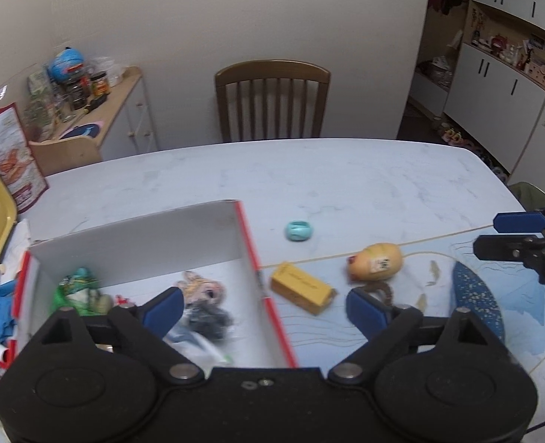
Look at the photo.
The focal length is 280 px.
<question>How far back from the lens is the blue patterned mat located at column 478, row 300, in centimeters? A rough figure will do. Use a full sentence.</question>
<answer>By my estimate, the blue patterned mat located at column 478, row 300 is 33cm from the camera.</answer>
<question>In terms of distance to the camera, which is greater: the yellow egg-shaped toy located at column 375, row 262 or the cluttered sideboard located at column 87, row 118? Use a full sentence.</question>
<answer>Of the yellow egg-shaped toy located at column 375, row 262 and the cluttered sideboard located at column 87, row 118, the one farther from the camera is the cluttered sideboard.</answer>
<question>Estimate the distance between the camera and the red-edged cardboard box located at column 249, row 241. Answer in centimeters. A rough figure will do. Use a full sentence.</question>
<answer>The red-edged cardboard box located at column 249, row 241 lies at roughly 27cm from the camera.</answer>
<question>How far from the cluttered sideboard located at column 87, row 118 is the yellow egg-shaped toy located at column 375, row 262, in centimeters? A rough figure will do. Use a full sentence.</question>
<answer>The vector from the yellow egg-shaped toy located at column 375, row 262 to the cluttered sideboard located at column 87, row 118 has a length of 82cm.</answer>
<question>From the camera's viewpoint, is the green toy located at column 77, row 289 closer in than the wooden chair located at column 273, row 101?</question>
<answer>yep</answer>
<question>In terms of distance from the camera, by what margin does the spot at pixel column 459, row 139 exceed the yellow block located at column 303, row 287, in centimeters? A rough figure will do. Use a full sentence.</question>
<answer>The front-to-back separation from the yellow block located at column 303, row 287 back to the spot at pixel column 459, row 139 is 173cm.</answer>
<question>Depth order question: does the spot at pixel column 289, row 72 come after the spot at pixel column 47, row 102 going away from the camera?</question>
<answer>yep</answer>
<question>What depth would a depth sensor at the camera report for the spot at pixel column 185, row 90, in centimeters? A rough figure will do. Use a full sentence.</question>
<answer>In this image, the depth of the spot at pixel column 185, row 90 is roughly 104cm.</answer>
